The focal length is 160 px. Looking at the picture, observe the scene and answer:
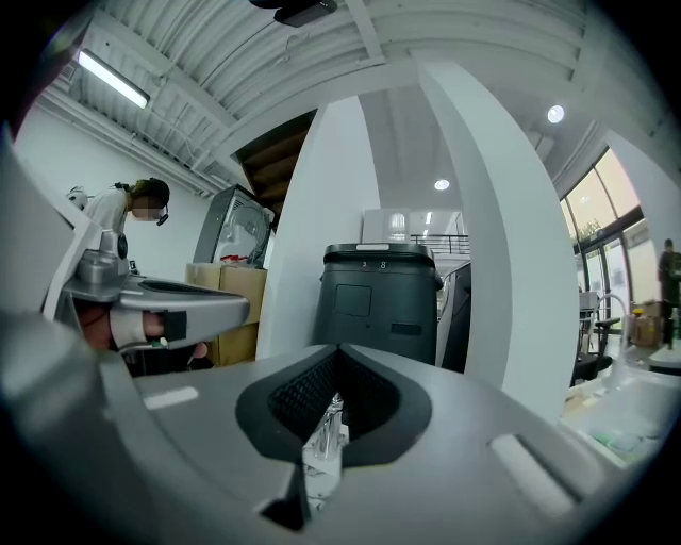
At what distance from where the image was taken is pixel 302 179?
32.72 inches

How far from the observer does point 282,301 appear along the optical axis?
73.3cm

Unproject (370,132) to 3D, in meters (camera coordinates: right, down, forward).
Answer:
(0.804, -3.664, 3.557)

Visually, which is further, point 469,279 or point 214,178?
point 214,178

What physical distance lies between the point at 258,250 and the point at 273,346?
45.45 inches

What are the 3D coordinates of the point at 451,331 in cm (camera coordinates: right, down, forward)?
(61.4, 35.0, 76.2)

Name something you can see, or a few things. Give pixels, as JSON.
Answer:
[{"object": "white coat", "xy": [111, 218]}]

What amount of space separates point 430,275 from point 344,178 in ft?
3.858

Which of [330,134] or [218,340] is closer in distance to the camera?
[218,340]

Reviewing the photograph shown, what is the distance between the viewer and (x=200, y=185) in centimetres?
199.1

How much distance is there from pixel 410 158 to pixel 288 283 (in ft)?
16.784

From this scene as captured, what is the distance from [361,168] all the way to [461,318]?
1.914 m

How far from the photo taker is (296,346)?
819mm

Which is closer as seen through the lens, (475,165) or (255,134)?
(475,165)

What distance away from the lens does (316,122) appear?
95.4cm

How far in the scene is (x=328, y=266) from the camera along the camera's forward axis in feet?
2.471

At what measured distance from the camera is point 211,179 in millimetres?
1920

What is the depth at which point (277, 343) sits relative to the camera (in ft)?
2.276
